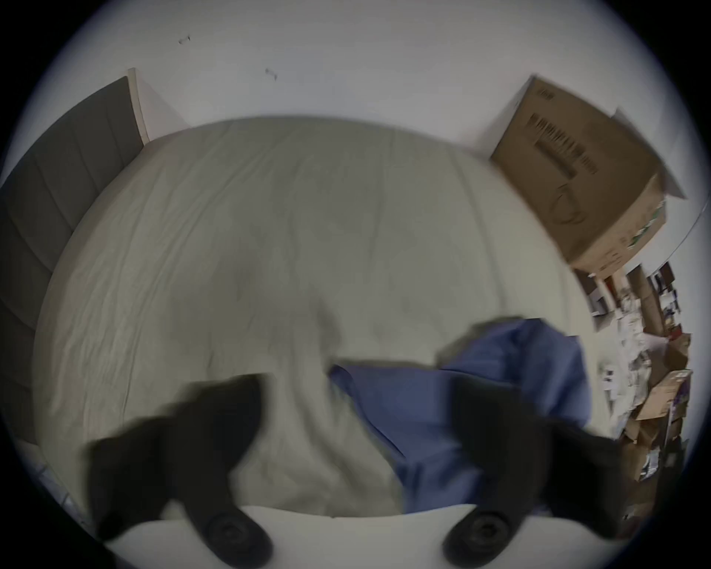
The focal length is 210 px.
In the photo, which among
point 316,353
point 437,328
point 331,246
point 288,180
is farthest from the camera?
point 288,180

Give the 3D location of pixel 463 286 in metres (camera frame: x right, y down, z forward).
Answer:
(0.154, 0.002, 0.278)

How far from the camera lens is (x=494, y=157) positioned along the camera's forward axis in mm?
692

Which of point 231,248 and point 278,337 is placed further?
point 231,248

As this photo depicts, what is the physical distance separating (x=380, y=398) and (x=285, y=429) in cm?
9.5

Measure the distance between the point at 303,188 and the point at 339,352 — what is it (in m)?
0.269

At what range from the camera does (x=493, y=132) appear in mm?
607

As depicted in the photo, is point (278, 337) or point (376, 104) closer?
point (278, 337)

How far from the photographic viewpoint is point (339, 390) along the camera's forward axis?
7.32 inches

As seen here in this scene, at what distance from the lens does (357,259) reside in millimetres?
267

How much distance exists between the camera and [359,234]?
0.289m

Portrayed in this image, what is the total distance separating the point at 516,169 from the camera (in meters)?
0.581

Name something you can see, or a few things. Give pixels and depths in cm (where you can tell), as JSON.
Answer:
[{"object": "grey headboard", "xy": [58, 193]}, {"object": "shirt", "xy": [422, 403], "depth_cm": 18.0}]

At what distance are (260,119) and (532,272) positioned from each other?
85.2 centimetres

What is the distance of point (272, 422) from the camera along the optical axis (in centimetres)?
15.9

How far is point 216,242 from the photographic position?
244mm

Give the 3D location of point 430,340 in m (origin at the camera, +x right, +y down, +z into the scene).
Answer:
(0.085, 0.064, 0.228)

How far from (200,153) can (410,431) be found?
657 mm
